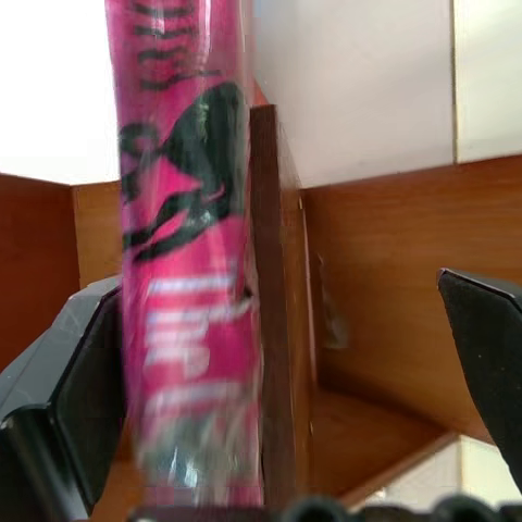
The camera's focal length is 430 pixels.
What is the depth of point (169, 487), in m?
0.07
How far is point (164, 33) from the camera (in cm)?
6.8
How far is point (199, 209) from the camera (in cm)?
6.8
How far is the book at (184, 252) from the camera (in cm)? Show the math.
Physical span ≈ 2.2 cm
Edges: (122, 254), (252, 250)
Span in pixels = √((252 - 122)² + (254 - 250)²) = 130 px
Depth = focal length × physical span / span in pixels = 430 × 2.2 / 130 = 7.3 cm
